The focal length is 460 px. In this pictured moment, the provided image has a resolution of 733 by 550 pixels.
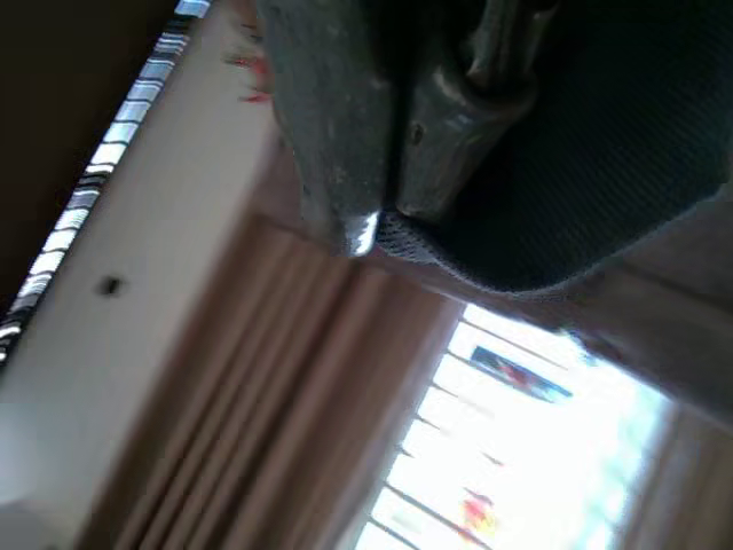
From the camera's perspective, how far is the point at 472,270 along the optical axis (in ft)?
0.272

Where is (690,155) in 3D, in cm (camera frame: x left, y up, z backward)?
(-5.2, 2.0, -7.2)

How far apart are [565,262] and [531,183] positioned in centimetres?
1.5

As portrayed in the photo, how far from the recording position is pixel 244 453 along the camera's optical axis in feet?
5.107

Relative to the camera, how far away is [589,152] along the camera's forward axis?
0.077 meters

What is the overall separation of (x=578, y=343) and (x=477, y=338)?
0.353 m

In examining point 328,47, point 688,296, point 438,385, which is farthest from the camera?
point 438,385

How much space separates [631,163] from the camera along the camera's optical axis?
0.075m

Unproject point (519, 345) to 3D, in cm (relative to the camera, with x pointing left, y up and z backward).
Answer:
(-41.8, -17.6, -123.7)

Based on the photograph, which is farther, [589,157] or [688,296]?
[688,296]

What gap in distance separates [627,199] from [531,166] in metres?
0.016

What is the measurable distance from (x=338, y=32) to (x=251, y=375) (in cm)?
160.5

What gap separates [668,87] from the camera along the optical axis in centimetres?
7.1

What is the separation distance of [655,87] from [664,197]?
0.017 meters

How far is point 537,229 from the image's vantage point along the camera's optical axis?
0.266ft

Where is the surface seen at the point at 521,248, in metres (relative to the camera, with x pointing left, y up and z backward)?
(-0.028, 0.006, -0.082)

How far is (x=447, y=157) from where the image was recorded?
6.5cm

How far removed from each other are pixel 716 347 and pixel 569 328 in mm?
253

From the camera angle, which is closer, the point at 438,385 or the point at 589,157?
the point at 589,157

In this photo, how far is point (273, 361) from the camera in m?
1.543

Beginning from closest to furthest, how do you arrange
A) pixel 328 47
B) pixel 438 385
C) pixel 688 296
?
pixel 328 47 < pixel 688 296 < pixel 438 385

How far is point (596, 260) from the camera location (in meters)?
0.080
